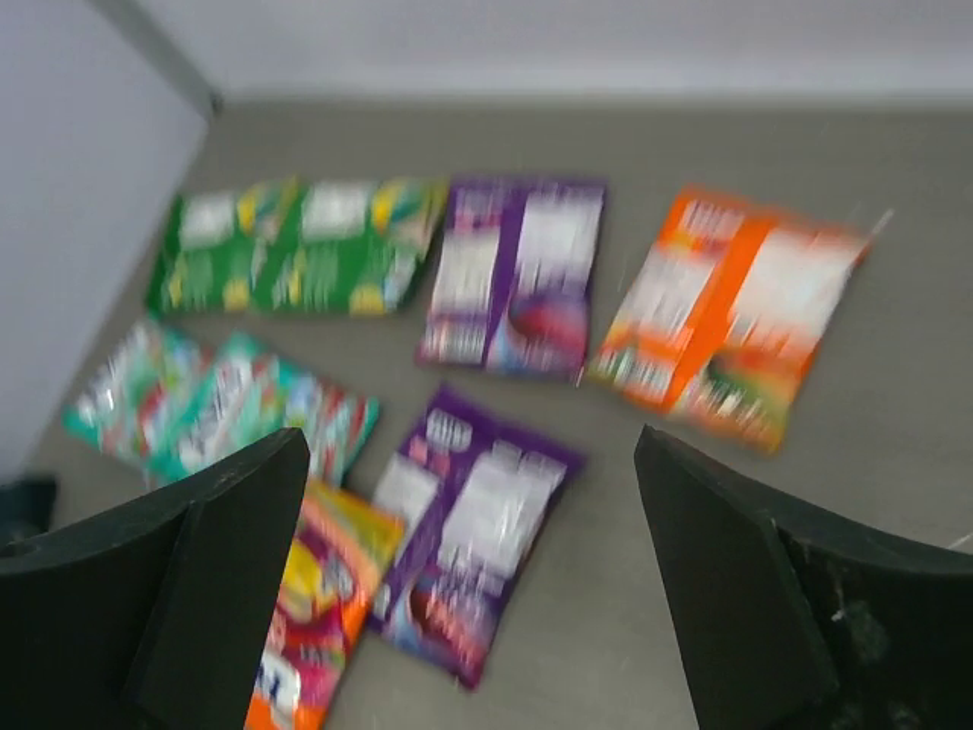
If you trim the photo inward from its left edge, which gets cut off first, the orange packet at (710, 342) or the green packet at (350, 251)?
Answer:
The green packet.
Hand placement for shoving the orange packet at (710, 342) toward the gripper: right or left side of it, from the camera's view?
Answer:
Right.
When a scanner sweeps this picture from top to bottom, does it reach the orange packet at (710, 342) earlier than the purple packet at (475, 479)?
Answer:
Yes.
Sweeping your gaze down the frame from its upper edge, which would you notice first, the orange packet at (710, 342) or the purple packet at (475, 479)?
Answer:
The orange packet.
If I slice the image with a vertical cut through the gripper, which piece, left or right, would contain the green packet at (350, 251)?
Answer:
Left.
